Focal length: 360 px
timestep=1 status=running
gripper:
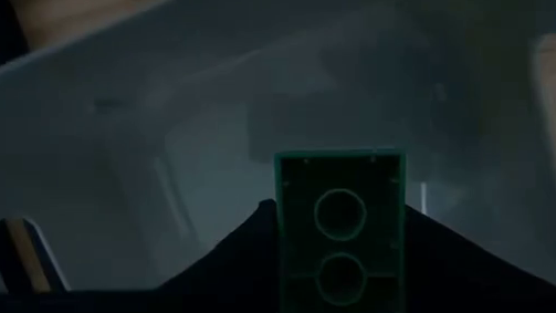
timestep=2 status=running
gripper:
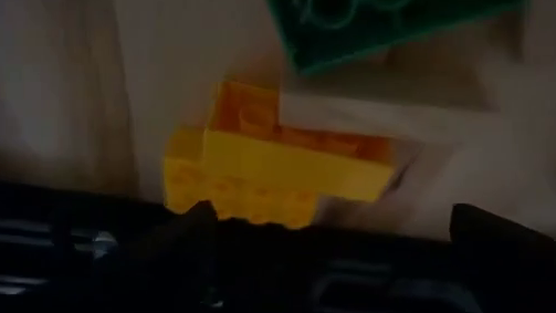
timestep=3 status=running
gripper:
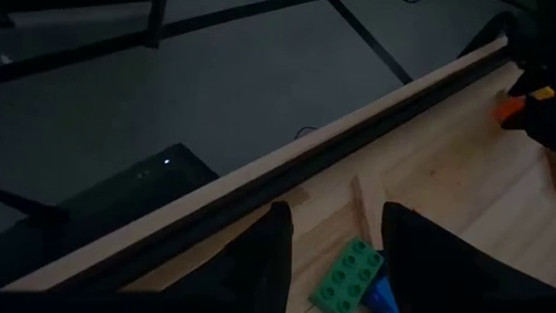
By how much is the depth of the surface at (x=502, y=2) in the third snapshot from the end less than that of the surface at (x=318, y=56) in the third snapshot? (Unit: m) 1.507
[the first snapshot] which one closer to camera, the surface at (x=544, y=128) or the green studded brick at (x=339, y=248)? green studded brick at (x=339, y=248)
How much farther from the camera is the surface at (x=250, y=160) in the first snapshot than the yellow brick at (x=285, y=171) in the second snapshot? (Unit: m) 0.054
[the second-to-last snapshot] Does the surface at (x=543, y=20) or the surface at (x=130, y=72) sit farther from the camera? surface at (x=130, y=72)
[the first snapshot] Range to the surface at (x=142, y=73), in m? 0.156
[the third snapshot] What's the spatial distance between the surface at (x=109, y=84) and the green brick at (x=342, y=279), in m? 1.309
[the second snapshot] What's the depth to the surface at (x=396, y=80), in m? 0.117
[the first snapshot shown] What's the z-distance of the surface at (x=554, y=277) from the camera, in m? 0.159
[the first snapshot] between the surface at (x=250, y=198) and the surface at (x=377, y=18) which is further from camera surface at (x=250, y=198)
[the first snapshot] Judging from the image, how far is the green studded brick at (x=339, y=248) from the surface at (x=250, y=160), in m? 0.096
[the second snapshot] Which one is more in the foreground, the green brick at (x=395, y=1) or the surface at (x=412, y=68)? green brick at (x=395, y=1)
